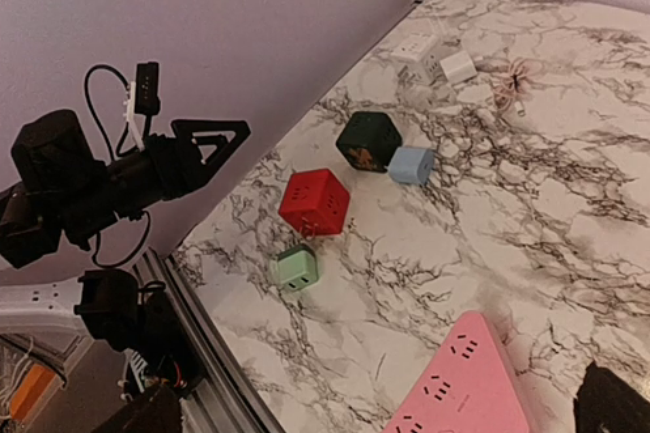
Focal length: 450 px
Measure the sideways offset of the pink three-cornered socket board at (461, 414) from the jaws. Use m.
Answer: 0.073 m right.
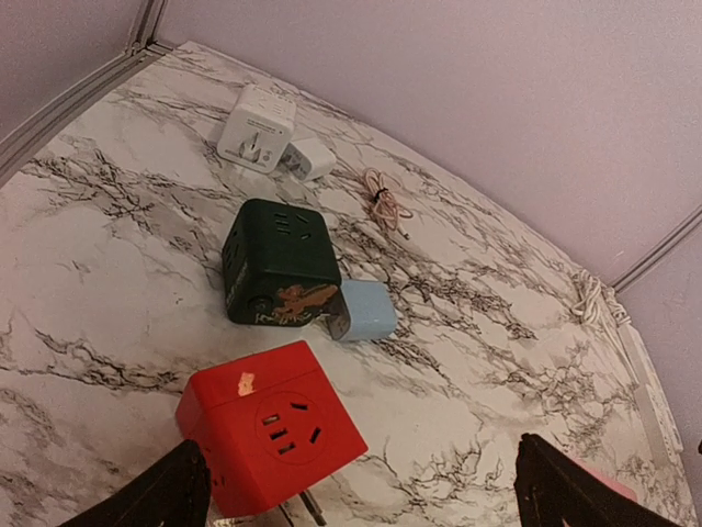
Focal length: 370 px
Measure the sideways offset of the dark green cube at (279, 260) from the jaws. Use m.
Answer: 0.043 m left.
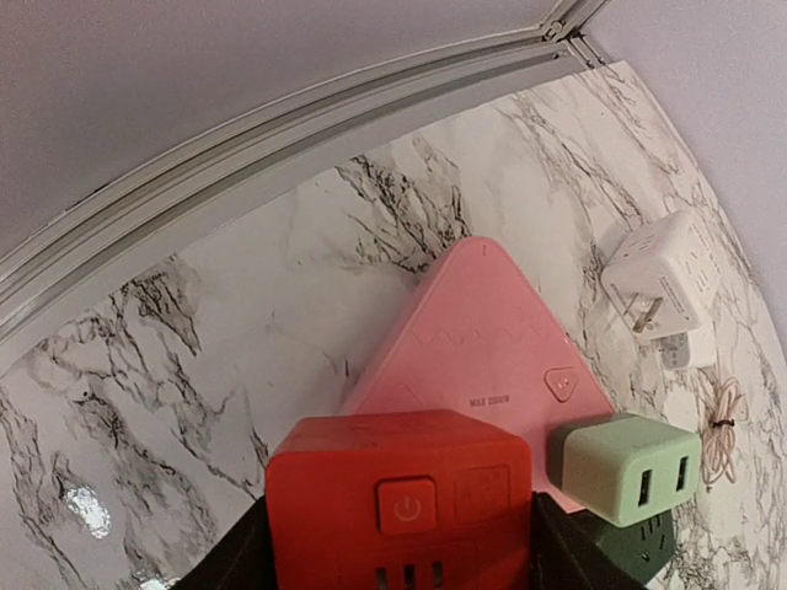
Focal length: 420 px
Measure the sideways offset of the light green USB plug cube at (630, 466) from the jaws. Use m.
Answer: 0.067 m right.
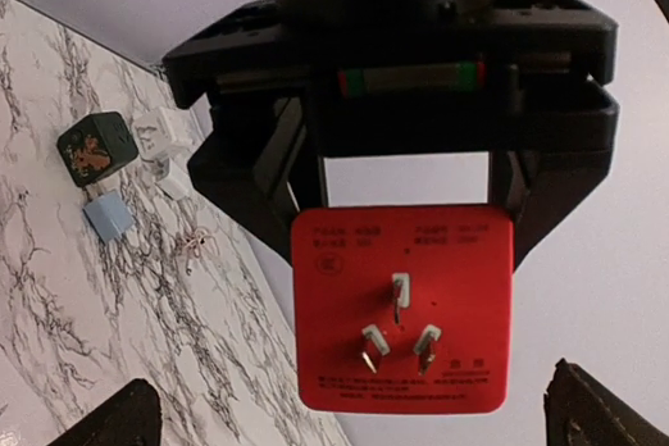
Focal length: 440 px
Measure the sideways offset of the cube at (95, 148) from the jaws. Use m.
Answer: 0.235 m left.
